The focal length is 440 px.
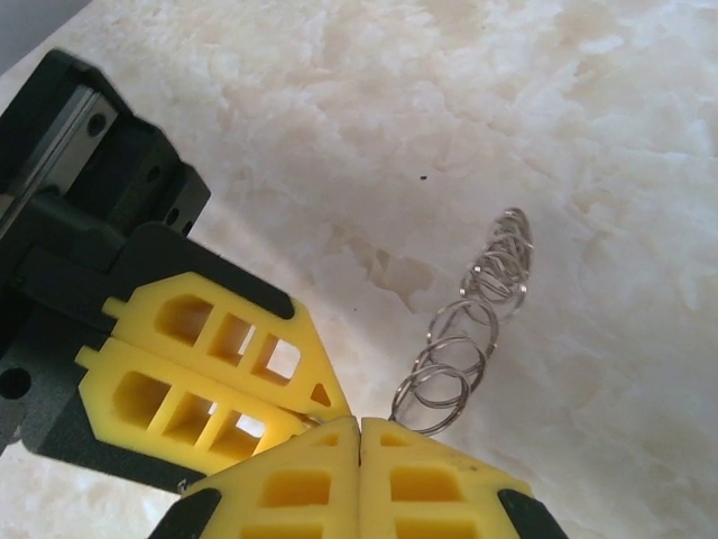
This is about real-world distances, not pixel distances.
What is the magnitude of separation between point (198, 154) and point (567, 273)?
28.0 cm

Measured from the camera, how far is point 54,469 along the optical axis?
0.267 meters

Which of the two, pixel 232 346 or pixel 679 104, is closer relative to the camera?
pixel 232 346

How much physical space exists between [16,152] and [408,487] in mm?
105

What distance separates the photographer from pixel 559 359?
217mm

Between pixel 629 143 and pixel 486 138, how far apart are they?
0.082 m

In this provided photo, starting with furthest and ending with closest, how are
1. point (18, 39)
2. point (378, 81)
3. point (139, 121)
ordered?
point (18, 39) → point (378, 81) → point (139, 121)

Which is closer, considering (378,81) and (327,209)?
(327,209)

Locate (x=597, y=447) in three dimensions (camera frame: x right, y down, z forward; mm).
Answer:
(108, 79, 198)

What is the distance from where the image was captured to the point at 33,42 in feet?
1.749

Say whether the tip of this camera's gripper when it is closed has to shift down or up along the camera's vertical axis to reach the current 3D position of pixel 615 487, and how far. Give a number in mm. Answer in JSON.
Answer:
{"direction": "down", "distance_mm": 58}

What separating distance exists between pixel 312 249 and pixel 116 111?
177 mm

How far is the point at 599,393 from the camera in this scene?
8.14 inches

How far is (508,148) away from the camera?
274 millimetres

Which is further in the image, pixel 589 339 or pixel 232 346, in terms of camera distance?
pixel 589 339

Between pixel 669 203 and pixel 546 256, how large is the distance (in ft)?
0.230

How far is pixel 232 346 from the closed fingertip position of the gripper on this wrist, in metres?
0.039

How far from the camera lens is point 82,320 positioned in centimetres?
9.1

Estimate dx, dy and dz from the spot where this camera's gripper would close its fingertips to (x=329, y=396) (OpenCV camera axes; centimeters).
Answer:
(-0.8, -0.5, 1.7)

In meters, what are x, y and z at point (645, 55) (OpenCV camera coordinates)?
(0.180, -0.138, 0.275)

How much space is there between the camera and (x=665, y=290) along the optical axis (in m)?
0.217

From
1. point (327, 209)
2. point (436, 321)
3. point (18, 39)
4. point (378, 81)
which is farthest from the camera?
point (18, 39)

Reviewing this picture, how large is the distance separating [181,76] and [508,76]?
0.284 meters

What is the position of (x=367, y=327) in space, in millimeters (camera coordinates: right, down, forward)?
(5, 30, 251)

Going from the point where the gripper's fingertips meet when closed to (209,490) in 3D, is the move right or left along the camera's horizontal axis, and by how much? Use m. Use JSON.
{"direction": "left", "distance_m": 0.023}

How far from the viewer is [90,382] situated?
0.295ft

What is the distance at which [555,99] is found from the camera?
0.280 m
